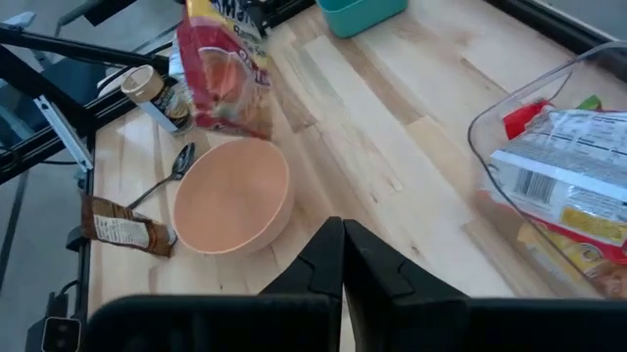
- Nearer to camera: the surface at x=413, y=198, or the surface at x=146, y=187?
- The surface at x=413, y=198.
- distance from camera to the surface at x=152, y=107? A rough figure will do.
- About 50 cm.
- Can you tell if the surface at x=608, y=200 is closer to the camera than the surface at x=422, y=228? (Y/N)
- Y.
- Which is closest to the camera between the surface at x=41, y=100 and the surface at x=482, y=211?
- The surface at x=482, y=211.
